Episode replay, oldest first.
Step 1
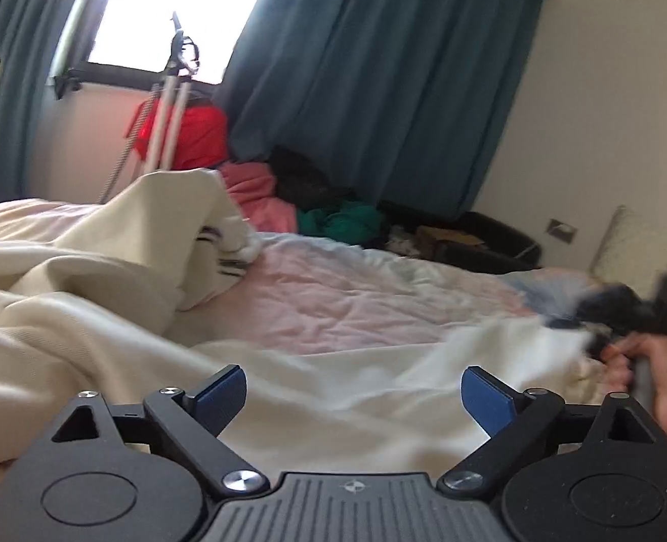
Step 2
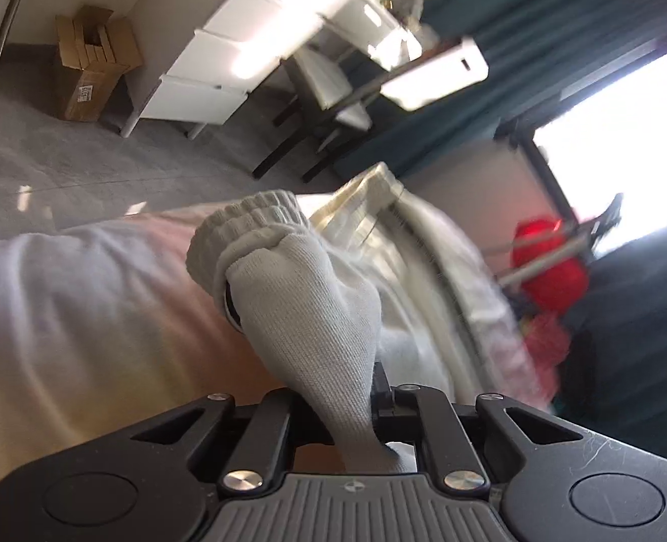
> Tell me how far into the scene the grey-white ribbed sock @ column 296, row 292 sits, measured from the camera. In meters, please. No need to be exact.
Approx. 0.1 metres.
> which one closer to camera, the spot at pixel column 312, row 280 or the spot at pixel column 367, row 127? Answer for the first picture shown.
The spot at pixel column 312, row 280.
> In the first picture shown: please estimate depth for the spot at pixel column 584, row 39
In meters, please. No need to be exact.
Approx. 1.5 metres.
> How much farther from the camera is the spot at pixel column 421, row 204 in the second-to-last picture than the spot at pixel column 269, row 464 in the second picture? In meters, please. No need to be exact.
2.0 metres.
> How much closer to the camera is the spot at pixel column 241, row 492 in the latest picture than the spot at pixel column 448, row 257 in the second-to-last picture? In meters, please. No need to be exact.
1.3 metres.
